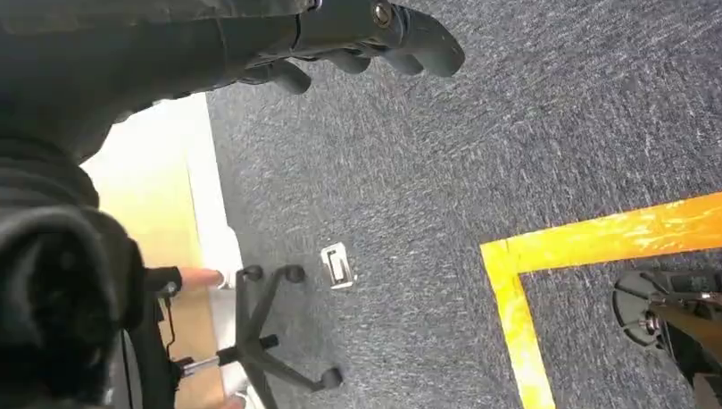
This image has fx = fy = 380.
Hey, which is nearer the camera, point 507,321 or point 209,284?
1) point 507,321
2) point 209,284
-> 1)
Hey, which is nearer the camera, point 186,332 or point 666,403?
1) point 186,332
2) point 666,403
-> 2)
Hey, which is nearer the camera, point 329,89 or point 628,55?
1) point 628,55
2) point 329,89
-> 1)
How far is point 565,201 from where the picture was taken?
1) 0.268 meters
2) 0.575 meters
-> 2)
